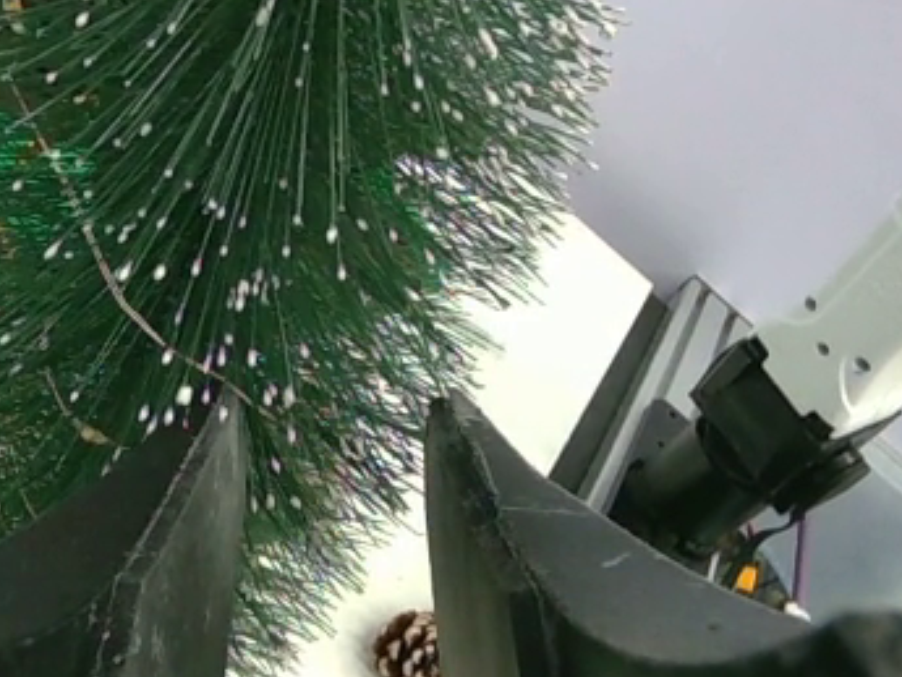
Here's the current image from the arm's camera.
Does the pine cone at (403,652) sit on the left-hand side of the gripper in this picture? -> no
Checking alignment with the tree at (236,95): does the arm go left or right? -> left
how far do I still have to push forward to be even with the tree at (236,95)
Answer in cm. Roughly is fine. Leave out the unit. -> 3
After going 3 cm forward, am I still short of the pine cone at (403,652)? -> yes
